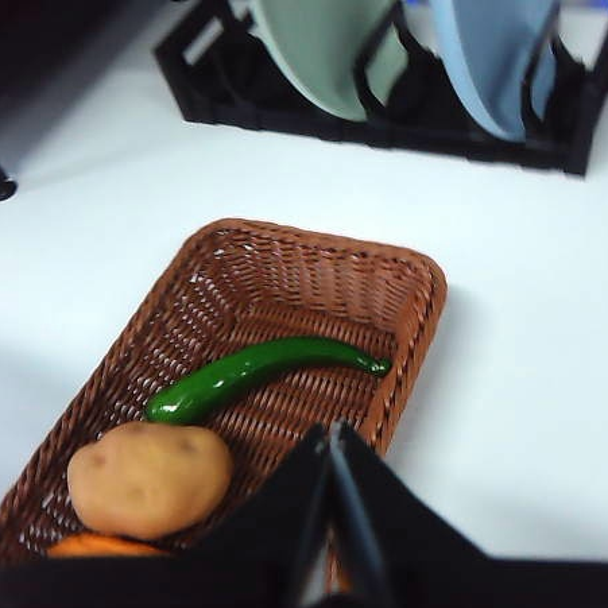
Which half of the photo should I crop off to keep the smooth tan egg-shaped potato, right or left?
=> right
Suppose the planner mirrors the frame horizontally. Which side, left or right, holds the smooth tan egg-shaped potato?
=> right
